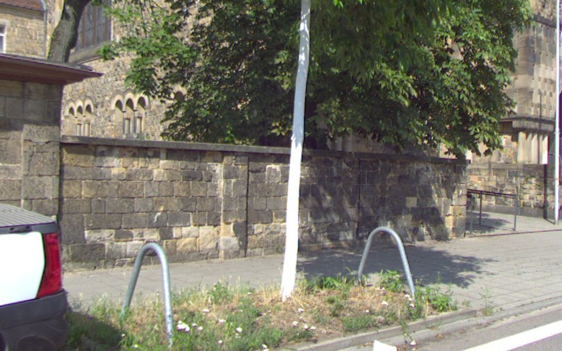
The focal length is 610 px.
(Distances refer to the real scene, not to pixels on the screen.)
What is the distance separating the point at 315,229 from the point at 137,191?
3523 mm

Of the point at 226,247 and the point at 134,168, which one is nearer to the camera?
the point at 134,168

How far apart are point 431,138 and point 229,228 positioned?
520cm

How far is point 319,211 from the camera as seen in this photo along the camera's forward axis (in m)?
10.9

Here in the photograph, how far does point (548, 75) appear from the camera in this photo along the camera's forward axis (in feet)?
72.4

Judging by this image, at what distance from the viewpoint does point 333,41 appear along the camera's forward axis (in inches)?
260

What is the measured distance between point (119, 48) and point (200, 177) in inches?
86.5

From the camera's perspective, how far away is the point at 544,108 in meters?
21.9

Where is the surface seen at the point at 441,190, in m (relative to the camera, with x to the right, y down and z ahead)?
(3.44, 0.32, 13.21)

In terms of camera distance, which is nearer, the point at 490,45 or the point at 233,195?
the point at 233,195

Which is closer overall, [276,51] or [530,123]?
[276,51]

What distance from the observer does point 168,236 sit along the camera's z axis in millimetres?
8926

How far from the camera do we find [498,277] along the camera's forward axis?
29.3 feet

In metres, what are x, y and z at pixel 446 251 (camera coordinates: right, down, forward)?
(3.03, 1.34, 11.28)

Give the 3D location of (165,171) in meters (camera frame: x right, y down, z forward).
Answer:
(-1.67, -0.06, 8.90)

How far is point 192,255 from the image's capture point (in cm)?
924

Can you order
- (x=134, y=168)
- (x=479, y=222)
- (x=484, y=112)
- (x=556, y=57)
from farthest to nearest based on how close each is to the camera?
1. (x=556, y=57)
2. (x=479, y=222)
3. (x=484, y=112)
4. (x=134, y=168)

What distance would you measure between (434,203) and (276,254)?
4.47 meters

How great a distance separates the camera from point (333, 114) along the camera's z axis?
33.6 ft

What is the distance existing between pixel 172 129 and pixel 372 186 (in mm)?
5854

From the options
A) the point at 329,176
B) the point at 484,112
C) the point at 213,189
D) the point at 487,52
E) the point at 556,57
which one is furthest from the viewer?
the point at 556,57

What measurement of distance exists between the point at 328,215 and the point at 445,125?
3735 millimetres

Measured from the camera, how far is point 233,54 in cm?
1508
